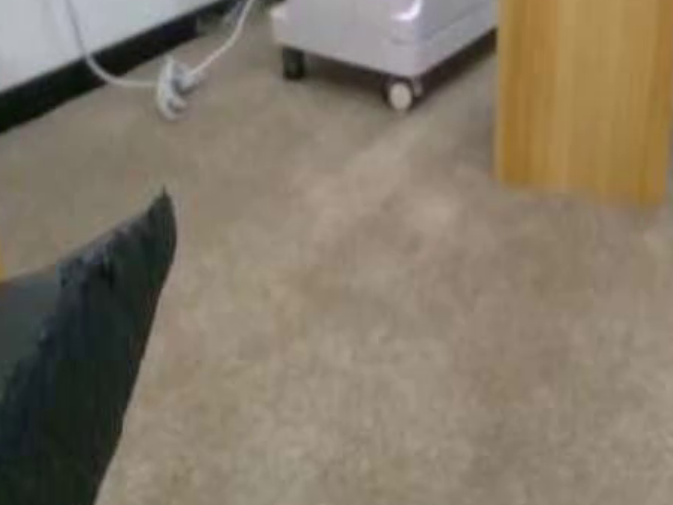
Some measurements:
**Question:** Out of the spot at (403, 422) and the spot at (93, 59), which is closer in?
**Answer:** the spot at (403, 422)

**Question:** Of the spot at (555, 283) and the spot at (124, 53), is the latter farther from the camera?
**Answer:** yes

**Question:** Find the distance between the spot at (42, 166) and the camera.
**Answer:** 1182 mm

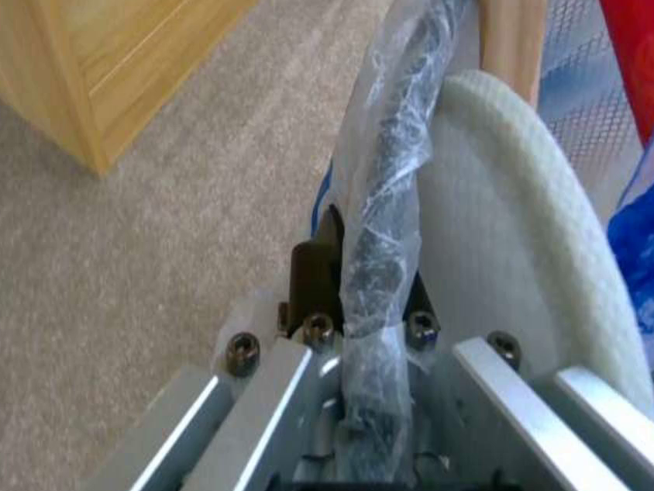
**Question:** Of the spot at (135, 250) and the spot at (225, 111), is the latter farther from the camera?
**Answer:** yes

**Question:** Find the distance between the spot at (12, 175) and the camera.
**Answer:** 413 mm

